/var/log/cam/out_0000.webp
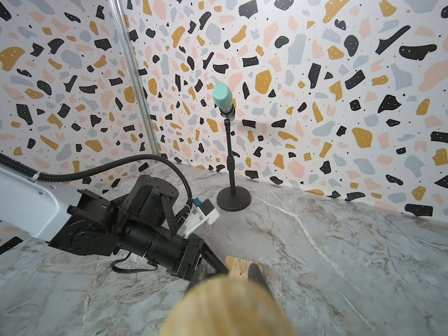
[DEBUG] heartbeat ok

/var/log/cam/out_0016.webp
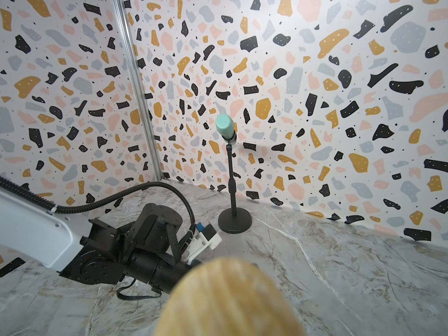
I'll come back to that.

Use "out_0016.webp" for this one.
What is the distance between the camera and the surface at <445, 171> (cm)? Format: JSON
{"estimate_cm": 45.1}
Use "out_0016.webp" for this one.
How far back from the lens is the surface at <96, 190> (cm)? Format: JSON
{"estimate_cm": 79.8}
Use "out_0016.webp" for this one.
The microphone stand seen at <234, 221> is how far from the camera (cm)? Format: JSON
{"estimate_cm": 62.5}
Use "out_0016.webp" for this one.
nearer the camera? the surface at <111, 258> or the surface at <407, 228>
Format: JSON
{"estimate": "surface at <111, 258>"}
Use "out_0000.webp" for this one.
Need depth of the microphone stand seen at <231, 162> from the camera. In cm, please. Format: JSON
{"estimate_cm": 56.8}
